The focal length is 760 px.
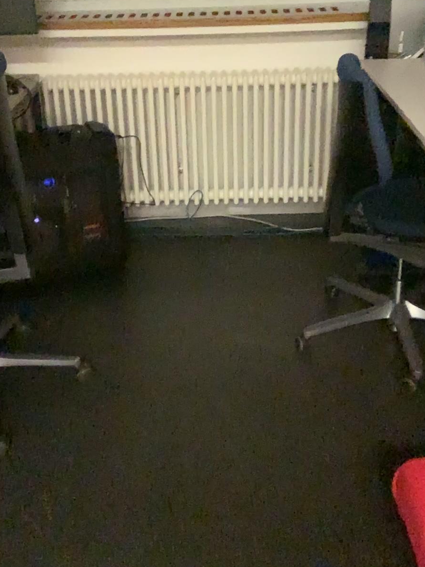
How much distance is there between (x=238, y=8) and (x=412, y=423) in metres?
1.86

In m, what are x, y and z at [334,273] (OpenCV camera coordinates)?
(0.49, -0.04, 3.09)

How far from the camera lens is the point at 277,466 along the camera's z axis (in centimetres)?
210

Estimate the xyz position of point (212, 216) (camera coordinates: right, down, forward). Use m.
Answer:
(0.00, -0.31, 3.47)

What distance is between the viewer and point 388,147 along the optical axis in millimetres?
2549

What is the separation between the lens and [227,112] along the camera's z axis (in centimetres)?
334

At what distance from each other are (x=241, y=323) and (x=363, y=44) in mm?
1143

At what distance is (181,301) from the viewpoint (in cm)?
290

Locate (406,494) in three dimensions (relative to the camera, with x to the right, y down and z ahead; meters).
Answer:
(0.37, 0.41, 1.51)

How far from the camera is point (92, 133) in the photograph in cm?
292

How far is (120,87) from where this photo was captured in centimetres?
326

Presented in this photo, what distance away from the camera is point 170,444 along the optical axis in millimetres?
2192

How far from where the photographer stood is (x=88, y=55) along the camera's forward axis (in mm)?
3248

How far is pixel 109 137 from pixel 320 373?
126 centimetres

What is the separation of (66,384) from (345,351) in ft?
3.04

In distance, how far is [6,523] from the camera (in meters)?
1.93

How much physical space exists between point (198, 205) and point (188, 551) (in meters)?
1.92
